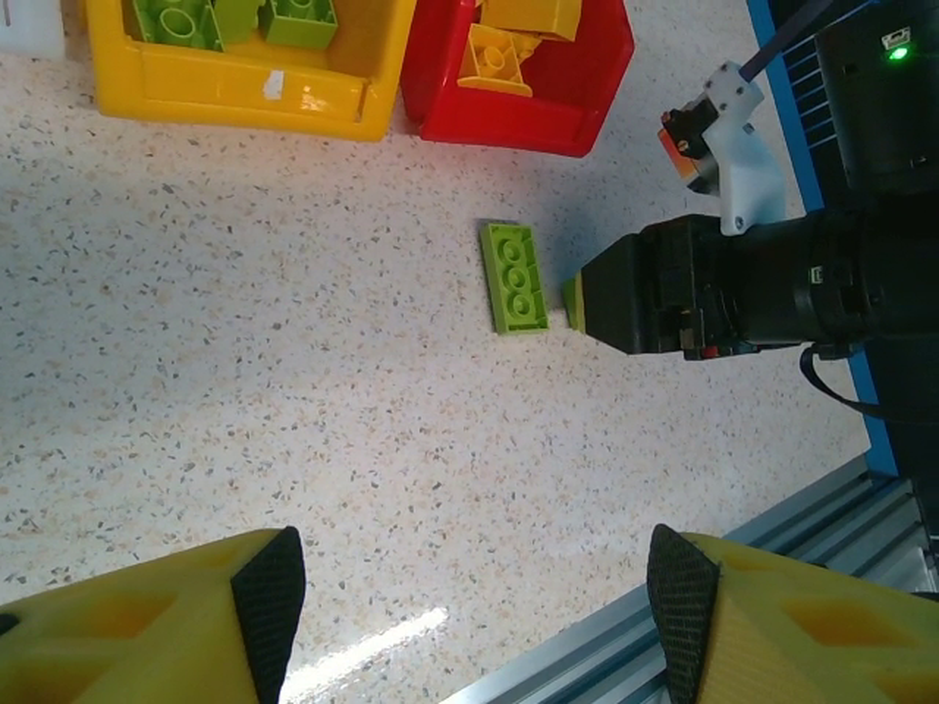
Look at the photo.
longest dimension the green lego at x=520, y=311
Use centimeters.
Best guess, 6.4 cm.
Give the 3D distance separating the green lego at x=520, y=311 and the red bin at x=575, y=77. Use centimeters.
That's roughly 14.8 cm.
How far does the camera sit from the green lego at x=520, y=311 (centimeters)?
About 33.1 cm.
